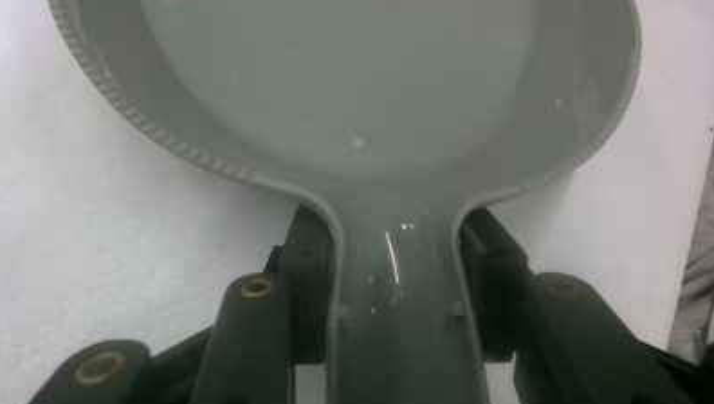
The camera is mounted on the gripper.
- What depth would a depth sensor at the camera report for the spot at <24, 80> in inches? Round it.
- 5 inches
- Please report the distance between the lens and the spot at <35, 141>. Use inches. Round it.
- 4 inches
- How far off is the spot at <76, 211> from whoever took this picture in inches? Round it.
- 4 inches
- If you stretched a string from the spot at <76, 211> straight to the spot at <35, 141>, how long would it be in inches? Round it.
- 1 inch
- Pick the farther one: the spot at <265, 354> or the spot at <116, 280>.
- the spot at <116, 280>
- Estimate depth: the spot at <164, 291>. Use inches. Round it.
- 4 inches
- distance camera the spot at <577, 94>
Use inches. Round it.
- 5 inches
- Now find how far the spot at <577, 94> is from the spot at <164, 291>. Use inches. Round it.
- 6 inches
